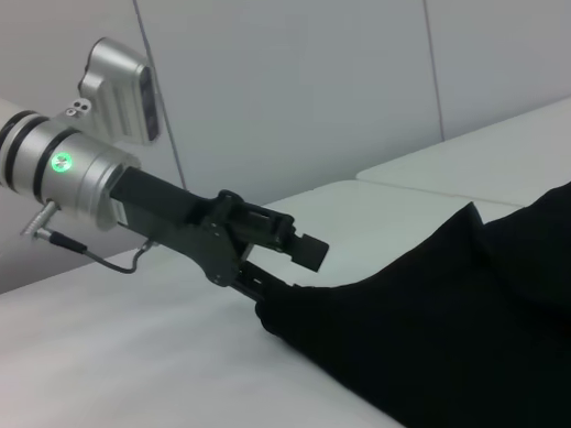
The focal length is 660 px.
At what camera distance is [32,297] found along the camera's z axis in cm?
65.0

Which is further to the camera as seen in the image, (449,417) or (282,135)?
(282,135)

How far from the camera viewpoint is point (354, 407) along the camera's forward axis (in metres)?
0.359

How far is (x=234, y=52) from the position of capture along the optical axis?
0.799m

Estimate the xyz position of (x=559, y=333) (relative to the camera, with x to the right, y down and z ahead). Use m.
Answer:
(0.159, 0.070, 0.390)

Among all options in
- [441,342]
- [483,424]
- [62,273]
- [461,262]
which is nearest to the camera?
[483,424]

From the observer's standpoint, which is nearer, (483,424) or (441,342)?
(483,424)

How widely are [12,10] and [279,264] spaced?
1.245 feet

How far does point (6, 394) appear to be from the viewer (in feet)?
1.512

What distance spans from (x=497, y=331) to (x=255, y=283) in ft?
0.544

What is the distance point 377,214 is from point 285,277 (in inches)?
6.53

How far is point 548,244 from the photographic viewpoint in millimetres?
511

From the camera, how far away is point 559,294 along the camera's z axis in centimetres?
43.2

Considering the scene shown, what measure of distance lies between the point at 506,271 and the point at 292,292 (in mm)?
153

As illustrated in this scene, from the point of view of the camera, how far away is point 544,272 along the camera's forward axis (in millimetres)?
465

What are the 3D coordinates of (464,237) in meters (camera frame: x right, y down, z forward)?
(0.142, 0.018, 0.529)

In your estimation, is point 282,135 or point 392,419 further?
point 282,135

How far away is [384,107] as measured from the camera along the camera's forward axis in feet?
3.001

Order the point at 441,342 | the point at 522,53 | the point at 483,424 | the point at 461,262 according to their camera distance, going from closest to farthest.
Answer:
the point at 483,424 < the point at 441,342 < the point at 461,262 < the point at 522,53

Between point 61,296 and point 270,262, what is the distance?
7.97 inches

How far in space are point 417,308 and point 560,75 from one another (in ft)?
2.480

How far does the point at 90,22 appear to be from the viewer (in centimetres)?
71.7

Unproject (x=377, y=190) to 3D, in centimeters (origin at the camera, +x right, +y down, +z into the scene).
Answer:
(10.8, -2.7, 77.7)
